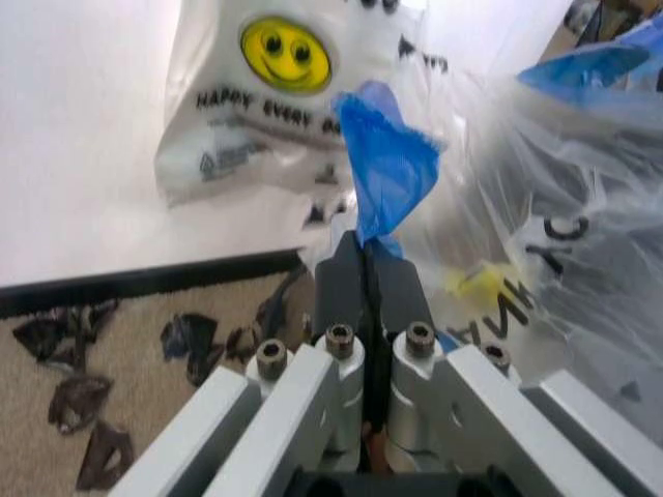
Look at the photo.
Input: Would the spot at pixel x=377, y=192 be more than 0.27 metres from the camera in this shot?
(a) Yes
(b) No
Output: (b)
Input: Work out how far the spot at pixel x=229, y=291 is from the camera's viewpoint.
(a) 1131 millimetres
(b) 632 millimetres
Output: (b)
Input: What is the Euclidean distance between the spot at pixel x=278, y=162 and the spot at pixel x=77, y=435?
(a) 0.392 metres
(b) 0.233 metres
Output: (a)
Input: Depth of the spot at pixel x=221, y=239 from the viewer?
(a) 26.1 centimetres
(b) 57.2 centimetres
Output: (b)
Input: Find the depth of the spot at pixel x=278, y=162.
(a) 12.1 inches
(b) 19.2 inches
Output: (b)
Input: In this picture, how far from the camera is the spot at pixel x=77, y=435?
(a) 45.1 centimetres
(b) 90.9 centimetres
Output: (a)
